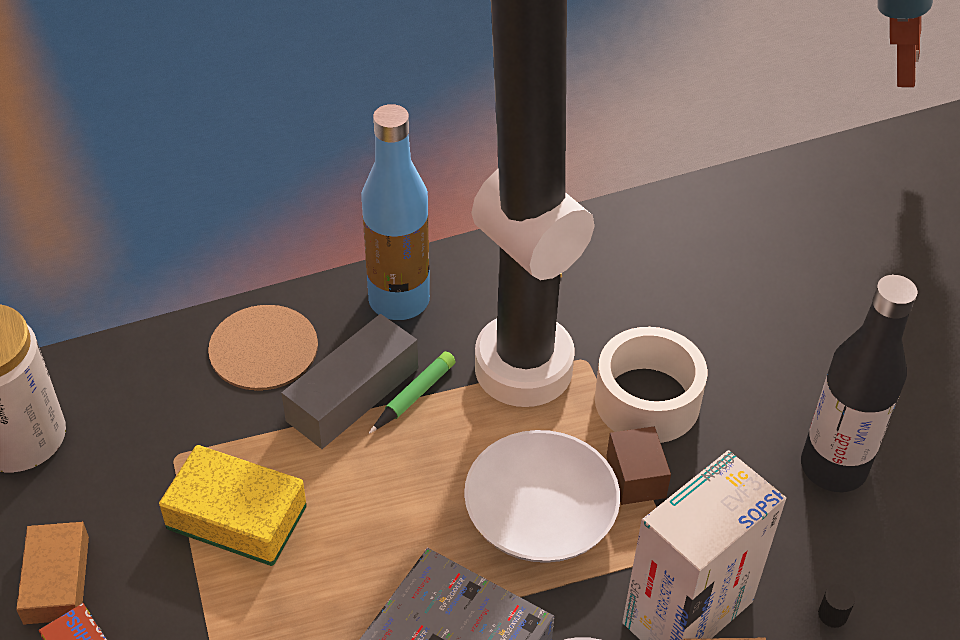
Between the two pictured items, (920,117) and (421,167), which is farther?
(421,167)

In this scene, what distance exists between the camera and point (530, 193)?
1082 mm

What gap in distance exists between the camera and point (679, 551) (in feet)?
3.25

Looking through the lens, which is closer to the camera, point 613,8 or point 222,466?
point 222,466

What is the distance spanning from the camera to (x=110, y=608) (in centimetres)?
112.6

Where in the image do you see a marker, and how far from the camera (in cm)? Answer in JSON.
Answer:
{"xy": [415, 389], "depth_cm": 125.9}

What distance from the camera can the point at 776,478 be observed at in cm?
121.9

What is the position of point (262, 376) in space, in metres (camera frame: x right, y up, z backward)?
(-0.202, -0.052, -1.281)

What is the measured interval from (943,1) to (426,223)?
2254 mm

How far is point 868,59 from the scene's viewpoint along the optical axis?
2.99 meters

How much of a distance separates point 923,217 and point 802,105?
1.50 metres

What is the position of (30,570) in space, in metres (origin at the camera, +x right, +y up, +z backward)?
(-0.364, -0.203, -1.119)

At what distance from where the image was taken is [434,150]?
2.78 metres

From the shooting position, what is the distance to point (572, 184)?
106.95 inches

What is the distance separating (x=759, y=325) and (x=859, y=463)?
0.20 metres

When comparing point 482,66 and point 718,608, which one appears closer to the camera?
point 718,608

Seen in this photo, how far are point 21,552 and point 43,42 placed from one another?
2069 millimetres

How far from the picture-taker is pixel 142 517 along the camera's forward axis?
1.18 m

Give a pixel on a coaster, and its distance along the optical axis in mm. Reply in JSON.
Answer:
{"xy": [263, 347], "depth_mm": 1304}
